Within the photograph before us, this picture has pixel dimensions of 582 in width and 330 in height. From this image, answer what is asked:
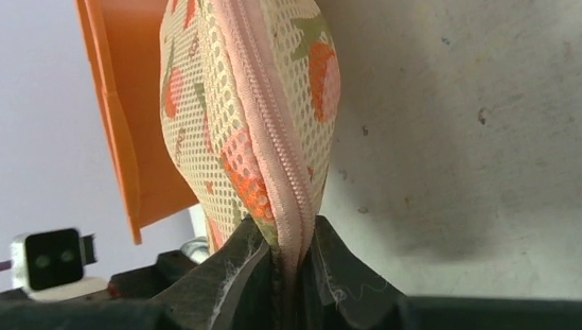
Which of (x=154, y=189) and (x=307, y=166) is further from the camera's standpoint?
(x=154, y=189)

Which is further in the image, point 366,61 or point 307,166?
point 366,61

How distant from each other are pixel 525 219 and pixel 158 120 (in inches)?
13.51

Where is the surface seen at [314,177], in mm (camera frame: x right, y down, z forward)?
(6, 3, 109)

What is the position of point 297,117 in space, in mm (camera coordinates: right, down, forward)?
(2, -11, 106)

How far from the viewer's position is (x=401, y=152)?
8.03 inches

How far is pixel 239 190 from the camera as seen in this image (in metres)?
0.112

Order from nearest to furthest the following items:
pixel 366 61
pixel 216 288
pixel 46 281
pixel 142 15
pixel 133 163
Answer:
pixel 216 288 → pixel 366 61 → pixel 46 281 → pixel 142 15 → pixel 133 163

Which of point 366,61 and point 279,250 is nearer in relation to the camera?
point 279,250

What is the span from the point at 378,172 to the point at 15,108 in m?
0.764

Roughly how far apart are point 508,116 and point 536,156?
0.016m

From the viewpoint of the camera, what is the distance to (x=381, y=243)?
0.773ft

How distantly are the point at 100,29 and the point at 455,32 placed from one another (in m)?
0.289

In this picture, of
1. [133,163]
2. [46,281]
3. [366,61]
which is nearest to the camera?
[366,61]

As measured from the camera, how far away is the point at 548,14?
0.416ft

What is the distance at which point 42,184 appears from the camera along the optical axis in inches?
30.41

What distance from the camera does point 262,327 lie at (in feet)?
0.346

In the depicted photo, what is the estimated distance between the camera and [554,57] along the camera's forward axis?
0.420ft

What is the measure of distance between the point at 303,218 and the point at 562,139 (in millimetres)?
82

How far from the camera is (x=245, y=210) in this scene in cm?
12.4

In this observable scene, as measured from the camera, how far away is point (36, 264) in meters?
0.326

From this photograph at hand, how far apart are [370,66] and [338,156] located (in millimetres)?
62

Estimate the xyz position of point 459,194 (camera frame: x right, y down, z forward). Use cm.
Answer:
(6.5, 1.1, 17.5)
